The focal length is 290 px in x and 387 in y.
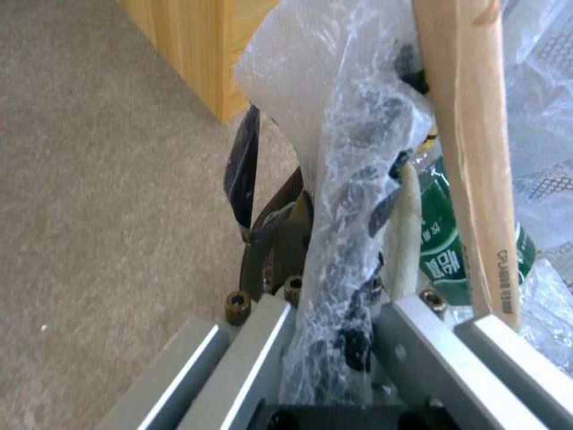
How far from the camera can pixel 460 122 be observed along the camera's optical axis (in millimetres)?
87

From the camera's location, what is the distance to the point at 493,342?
7.6cm

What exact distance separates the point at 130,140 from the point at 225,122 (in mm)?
172

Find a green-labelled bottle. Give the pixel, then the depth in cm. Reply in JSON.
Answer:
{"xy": [445, 249], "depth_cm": 17.2}

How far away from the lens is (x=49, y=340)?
0.353 metres

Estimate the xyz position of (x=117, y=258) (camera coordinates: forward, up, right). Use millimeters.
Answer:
(412, -45, -239)

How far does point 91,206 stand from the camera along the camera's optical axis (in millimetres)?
434

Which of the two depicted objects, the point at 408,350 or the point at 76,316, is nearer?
the point at 408,350

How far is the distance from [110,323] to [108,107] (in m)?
0.304

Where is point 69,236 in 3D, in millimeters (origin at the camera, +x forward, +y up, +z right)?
(410, -21, -307)

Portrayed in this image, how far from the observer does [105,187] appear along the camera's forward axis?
45.3cm

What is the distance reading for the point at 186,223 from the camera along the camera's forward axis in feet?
1.506

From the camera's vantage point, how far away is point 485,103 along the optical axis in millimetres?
83

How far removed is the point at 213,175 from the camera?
1.682ft

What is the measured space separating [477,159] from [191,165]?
1.577 feet

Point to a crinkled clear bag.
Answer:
(339, 180)

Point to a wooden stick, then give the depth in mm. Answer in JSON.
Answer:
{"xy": [472, 156], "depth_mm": 91}

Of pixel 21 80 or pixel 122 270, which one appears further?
pixel 21 80

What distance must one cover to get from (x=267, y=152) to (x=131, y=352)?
1.022 feet

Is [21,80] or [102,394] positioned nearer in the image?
[102,394]
